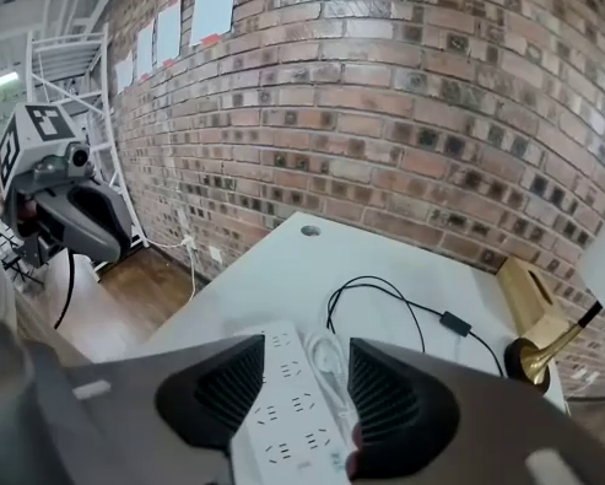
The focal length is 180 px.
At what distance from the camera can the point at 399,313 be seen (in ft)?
1.01

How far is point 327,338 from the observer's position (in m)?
0.23

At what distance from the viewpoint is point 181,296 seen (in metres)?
1.16

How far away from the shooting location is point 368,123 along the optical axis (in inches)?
15.63

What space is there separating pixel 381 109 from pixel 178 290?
152.6cm

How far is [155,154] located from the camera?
2.730 feet

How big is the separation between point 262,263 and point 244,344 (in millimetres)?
320

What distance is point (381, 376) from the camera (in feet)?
0.22

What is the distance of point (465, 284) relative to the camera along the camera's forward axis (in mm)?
372

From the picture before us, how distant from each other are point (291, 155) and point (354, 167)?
0.19m

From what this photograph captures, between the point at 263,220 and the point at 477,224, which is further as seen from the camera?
the point at 263,220

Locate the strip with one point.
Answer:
(287, 425)

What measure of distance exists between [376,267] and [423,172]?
267mm

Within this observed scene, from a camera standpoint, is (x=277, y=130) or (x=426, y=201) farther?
(x=277, y=130)

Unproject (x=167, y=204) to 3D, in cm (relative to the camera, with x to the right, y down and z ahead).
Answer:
(-84.3, -24.0, 101.0)

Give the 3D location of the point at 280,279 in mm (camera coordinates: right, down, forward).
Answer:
(-45, 74, 369)

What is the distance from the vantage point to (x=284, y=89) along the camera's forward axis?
433mm

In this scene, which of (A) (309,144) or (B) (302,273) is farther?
(A) (309,144)
